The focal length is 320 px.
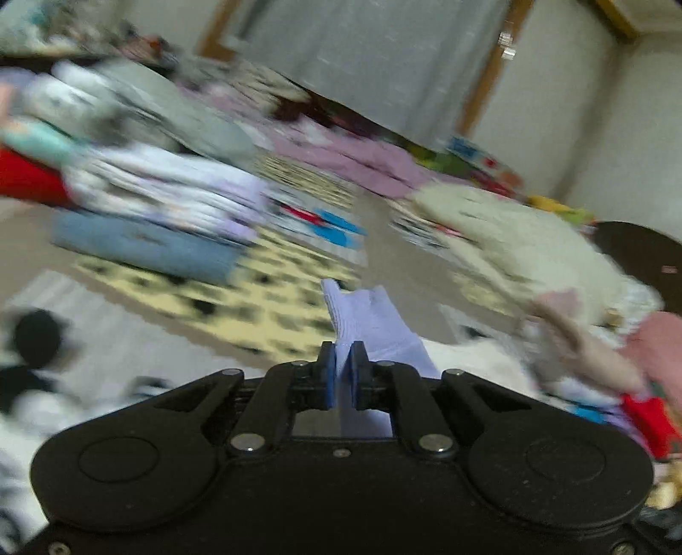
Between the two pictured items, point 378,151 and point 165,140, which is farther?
point 378,151

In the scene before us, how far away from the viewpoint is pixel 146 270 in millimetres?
289

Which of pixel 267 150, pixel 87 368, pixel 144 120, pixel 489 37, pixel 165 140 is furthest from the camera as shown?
pixel 489 37

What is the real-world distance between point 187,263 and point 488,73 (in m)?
1.769

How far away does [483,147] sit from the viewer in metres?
1.531

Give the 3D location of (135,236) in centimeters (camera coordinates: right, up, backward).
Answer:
(-21.8, 4.1, -28.1)

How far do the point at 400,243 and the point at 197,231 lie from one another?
0.531m

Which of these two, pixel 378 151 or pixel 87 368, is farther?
pixel 378 151

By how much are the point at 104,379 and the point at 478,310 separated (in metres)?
0.634

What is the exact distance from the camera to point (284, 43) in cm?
123.1

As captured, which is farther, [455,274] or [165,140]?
[455,274]

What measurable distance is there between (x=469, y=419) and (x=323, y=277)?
1.262ft

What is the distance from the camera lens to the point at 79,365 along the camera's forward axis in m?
0.167

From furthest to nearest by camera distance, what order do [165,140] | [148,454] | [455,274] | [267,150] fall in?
[267,150] → [455,274] → [165,140] → [148,454]

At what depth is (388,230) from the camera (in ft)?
2.686

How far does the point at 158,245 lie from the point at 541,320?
0.632 m

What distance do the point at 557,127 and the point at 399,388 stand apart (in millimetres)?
2085

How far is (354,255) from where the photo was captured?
0.570 metres

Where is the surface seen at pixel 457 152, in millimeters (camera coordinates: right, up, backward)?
(605, 649, -1522)

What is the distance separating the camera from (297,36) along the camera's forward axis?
3.982 ft

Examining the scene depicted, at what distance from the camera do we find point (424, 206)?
108.0 centimetres

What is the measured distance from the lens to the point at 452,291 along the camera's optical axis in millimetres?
636

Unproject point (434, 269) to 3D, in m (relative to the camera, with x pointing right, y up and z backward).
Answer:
(0.211, 0.013, -0.710)
